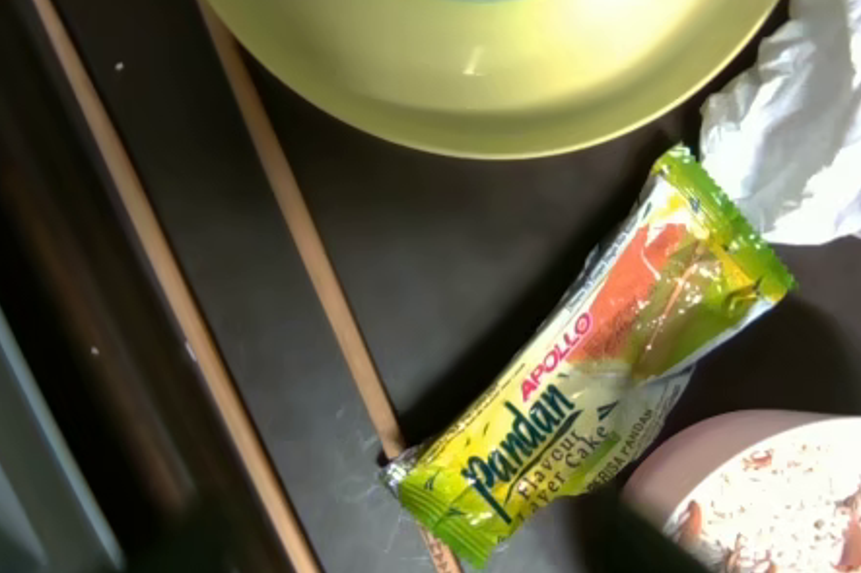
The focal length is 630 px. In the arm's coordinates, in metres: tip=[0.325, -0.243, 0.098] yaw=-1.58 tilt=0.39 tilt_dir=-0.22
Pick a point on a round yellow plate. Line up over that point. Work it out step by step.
Round yellow plate: at (525, 76)
Where the gripper would land: (371, 377)
Error right in the picture ≈ 0.044 m
Error up in the picture ≈ 0.091 m
Picture right, in the arm's axes = (cos(yaw), sin(yaw)) = (cos(-1.58), sin(-1.58)) = (-0.009, -1.000)
Picture up, in the arm's axes = (-sin(yaw), cos(yaw)) = (1.000, -0.009)
Move = error right × picture right + error up × picture up = 0.044 × (-0.009, -1.000) + 0.091 × (1.000, -0.009) = (0.091, -0.045) m
Target = tip + move = (0.325, -0.243) + (0.091, -0.045) = (0.416, -0.288) m
Length of the move = √(0.091² + (-0.045)²) = 0.102 m
Lined up to begin with (within 0.02 m)? 0.102 ≥ 0.02, so no
